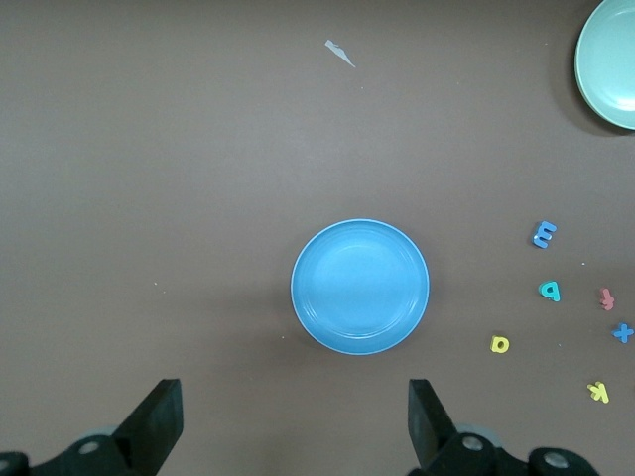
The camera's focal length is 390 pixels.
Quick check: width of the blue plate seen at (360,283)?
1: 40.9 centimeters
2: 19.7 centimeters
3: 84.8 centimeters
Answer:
2
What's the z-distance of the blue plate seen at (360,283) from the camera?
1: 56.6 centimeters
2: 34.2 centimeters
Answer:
1
